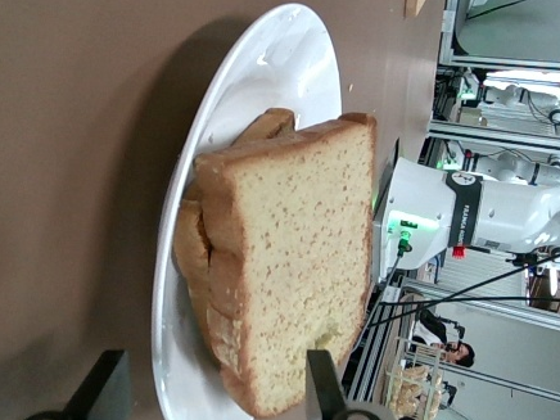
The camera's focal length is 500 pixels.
**Question:** Please report the distance between the lens and the spot at pixel 490,9.
A. 240.7 centimetres
B. 109.2 centimetres
C. 162.1 centimetres
**Answer:** A

**Question:** For this image, determine the depth of the spot at pixel 26,175.
A. 30.7 centimetres
B. 14.0 centimetres
C. 67.3 centimetres
**Answer:** B

**Question:** I'd like the distance from the camera to the spot at pixel 348,296.
A. 40.6 centimetres
B. 27.6 centimetres
**Answer:** B

**Question:** Pick the farther one: the spot at pixel 37,23 or the spot at pixel 216,266.
A. the spot at pixel 216,266
B. the spot at pixel 37,23
**Answer:** A

